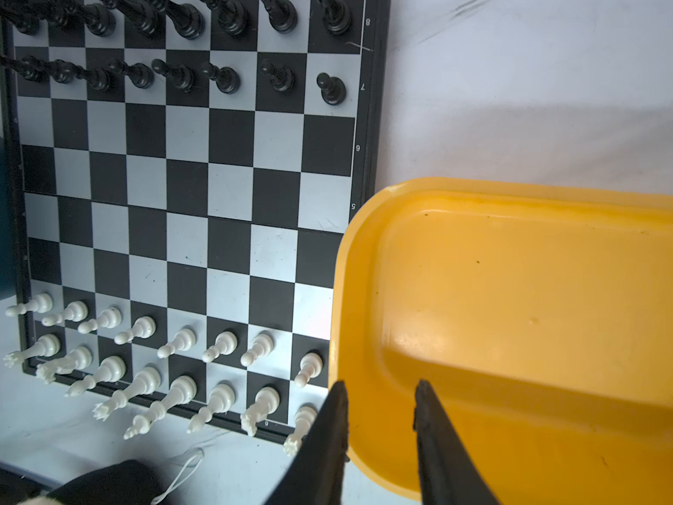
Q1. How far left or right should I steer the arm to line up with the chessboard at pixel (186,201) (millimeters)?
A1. 140mm left

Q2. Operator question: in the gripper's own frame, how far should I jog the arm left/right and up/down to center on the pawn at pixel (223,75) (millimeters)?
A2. 97mm left, 88mm up

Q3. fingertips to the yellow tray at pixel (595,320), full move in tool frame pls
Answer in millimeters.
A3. 143mm right, 45mm down, 81mm forward

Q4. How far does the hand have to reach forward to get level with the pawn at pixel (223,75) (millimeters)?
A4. 148mm

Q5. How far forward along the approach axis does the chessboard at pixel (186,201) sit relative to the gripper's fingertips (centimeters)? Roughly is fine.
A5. 14cm

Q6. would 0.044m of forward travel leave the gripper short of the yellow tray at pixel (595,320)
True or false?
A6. true

